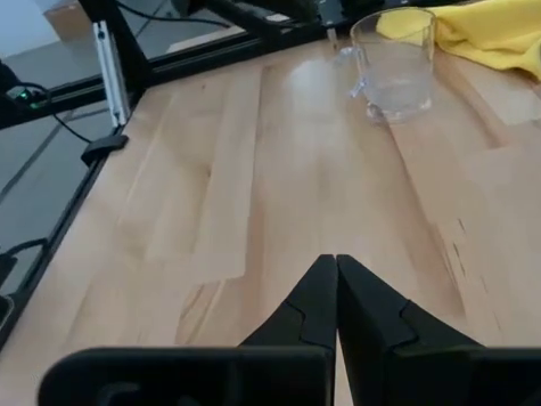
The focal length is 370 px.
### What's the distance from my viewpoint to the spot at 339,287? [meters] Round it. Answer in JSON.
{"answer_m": 0.08}

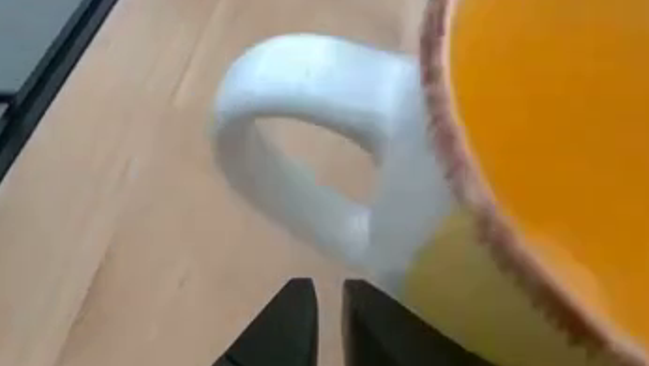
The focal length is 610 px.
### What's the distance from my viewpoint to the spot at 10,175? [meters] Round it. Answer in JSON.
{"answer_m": 0.23}

